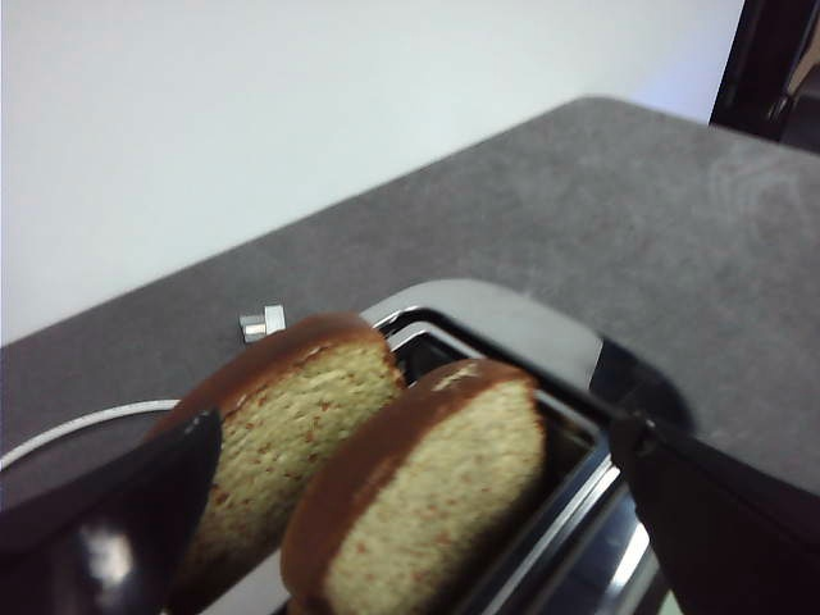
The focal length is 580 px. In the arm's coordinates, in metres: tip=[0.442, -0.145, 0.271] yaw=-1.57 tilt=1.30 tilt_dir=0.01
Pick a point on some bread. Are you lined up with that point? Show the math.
Bread: at (411, 500)
Spot straight below the gripper: (428, 584)
Offset right in the image ~ -0.003 m
Offset up in the image ~ 0.011 m
Image right, in the arm's axes = (cos(yaw), sin(yaw)) = (cos(-1.57), sin(-1.57)) = (0.001, -1.000)
Image up, in the arm's axes = (-sin(yaw), cos(yaw)) = (1.000, 0.001)
Move = offset right * image right + offset up * image up = -0.003 * (0.001, -1.000) + 0.011 * (1.000, 0.001) = (0.011, 0.003) m
Goal = tip + move = (0.442, -0.145) + (0.011, 0.003) = (0.453, -0.142) m
Distance to move = sqrt(0.011**2 + 0.003**2) = 0.011 m
Lined up (within 0.02 m)? 0.011 < 0.02, so yes
